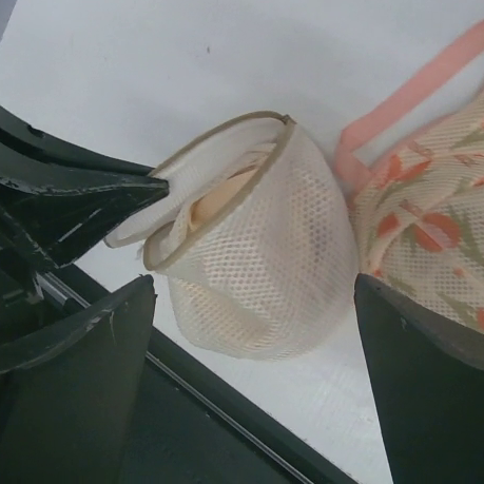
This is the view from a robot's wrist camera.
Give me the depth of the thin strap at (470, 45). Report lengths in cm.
32.4 cm
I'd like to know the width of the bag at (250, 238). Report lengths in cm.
16.1 cm
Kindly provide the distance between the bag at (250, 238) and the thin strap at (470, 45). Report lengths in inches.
9.5 in
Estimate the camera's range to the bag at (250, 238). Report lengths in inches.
10.1 in
